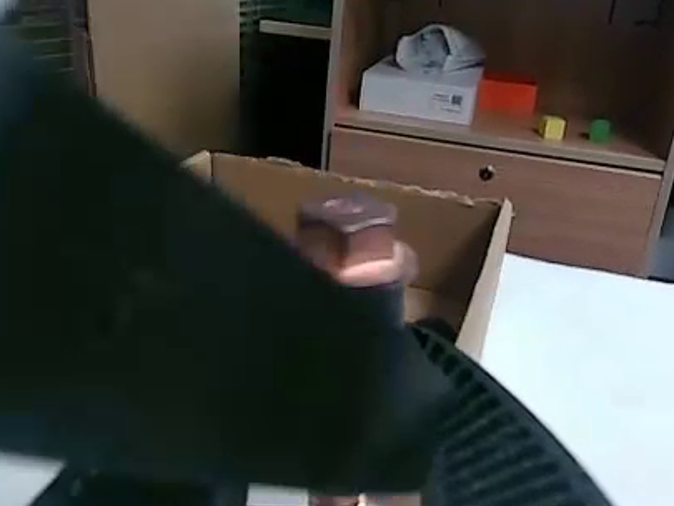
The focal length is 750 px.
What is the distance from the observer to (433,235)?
0.374 meters

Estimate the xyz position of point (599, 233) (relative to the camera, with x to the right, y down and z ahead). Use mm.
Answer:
(395, -29, 1111)

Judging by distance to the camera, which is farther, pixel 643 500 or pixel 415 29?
pixel 415 29

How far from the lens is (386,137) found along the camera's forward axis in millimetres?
1160

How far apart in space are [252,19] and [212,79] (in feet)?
0.683

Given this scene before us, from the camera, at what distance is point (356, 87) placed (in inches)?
49.78

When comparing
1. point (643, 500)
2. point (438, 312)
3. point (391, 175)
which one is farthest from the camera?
point (391, 175)

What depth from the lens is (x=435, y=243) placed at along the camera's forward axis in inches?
14.75

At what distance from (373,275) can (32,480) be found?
0.164 metres

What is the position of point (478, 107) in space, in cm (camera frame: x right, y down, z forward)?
(24.9, -25.6, 130.4)

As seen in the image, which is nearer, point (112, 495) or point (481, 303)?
point (112, 495)

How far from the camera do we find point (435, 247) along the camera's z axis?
375 mm

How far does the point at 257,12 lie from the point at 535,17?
595 millimetres

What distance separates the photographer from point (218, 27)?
140.0cm

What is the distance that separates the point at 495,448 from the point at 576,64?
1302 mm

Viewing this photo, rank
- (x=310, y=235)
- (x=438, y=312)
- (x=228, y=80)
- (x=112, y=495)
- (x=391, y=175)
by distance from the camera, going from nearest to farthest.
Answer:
1. (x=112, y=495)
2. (x=310, y=235)
3. (x=438, y=312)
4. (x=391, y=175)
5. (x=228, y=80)

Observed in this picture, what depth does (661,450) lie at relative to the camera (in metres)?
0.272

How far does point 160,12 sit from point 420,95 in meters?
0.442

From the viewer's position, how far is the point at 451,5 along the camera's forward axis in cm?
131.7

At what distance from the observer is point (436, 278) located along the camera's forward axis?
0.380 m

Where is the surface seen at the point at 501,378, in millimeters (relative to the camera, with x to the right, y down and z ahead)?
(68, 52, 309)

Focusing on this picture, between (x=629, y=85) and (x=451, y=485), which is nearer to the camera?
(x=451, y=485)

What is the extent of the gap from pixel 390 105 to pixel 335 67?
0.111 m
